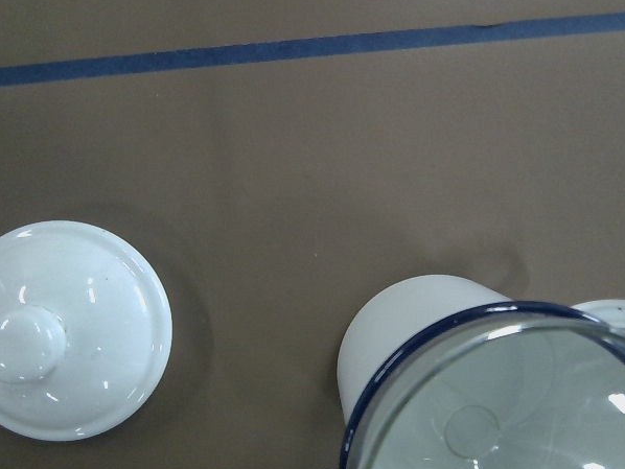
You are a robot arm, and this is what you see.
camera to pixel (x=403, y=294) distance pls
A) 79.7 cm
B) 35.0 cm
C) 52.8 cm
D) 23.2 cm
D) 23.2 cm
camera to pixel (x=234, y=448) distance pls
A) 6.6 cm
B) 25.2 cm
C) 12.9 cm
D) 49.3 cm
B) 25.2 cm
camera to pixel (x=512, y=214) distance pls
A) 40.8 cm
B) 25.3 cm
B) 25.3 cm
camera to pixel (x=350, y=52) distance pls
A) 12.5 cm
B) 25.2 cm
B) 25.2 cm
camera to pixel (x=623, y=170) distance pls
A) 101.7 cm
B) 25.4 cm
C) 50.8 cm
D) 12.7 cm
B) 25.4 cm
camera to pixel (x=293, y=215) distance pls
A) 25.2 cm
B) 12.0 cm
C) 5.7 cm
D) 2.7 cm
A) 25.2 cm
